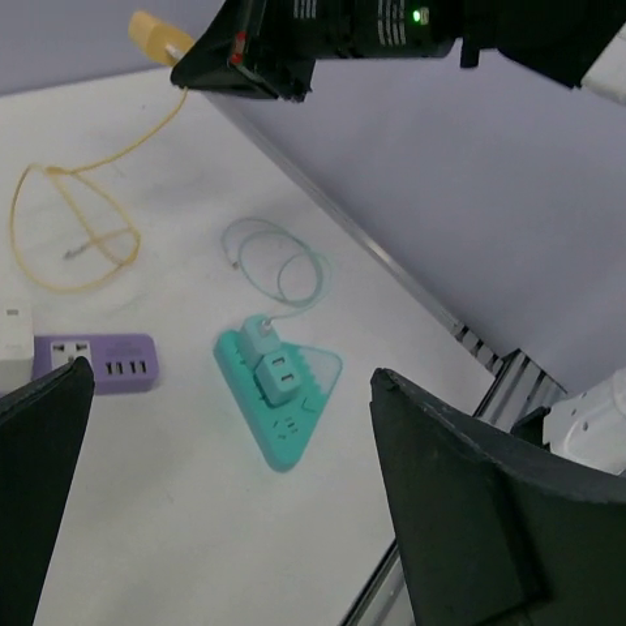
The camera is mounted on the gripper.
Q: To line up the gripper with the purple power strip, which way, left or right, should the purple power strip be moved in the camera's view?
A) right
B) left
A: A
Q: Suppose the white adapter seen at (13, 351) and a cup placed at the exact middle of the image trade positions. Which way does the white adapter travel, left or right?
A) right
B) left
A: A
Q: Pick the item nearer the photo's right edge: the plug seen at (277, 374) or the purple power strip?
A) the plug
B) the purple power strip
A: A
Q: With left and right reversed by mistake, which of the plug or the white adapter would be picked as 'the one on the left'?
A) the plug
B) the white adapter
A: A
